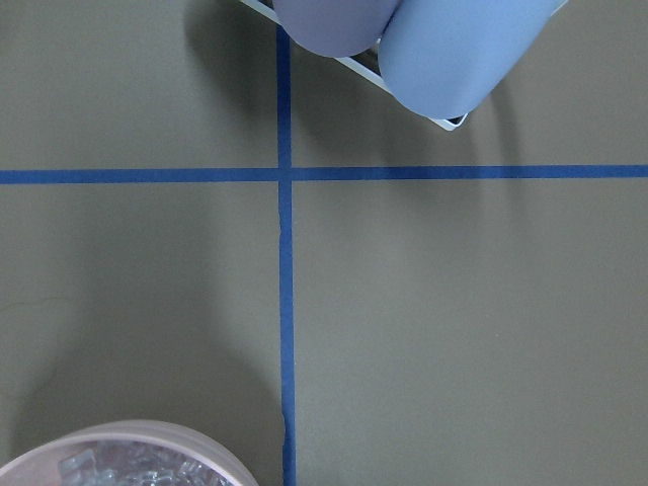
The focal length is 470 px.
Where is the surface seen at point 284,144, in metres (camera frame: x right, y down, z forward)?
(-0.031, -0.073, 0.352)

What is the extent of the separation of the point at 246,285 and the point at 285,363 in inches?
2.62

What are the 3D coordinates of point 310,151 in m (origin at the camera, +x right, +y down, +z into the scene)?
(-0.011, -0.068, 0.353)

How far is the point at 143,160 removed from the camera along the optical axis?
34.5cm

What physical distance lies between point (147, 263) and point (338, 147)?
0.167 meters

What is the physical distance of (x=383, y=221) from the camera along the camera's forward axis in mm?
358

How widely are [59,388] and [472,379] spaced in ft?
1.018

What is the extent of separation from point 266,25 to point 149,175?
5.58 inches

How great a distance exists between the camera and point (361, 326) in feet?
1.174

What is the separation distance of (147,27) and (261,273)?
7.86 inches

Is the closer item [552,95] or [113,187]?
[113,187]

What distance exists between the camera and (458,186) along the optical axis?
361 millimetres

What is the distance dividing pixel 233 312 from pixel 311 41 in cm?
19.7

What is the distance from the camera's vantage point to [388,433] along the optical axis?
360 millimetres

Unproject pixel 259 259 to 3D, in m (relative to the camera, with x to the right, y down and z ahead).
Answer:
(-0.049, 0.014, 0.352)

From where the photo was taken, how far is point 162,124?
1.132ft

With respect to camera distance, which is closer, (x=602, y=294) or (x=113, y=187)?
(x=113, y=187)

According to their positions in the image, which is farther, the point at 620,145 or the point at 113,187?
the point at 620,145

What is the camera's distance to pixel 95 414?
345 mm

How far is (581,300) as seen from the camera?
0.369 meters

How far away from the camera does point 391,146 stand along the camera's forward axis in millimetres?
357
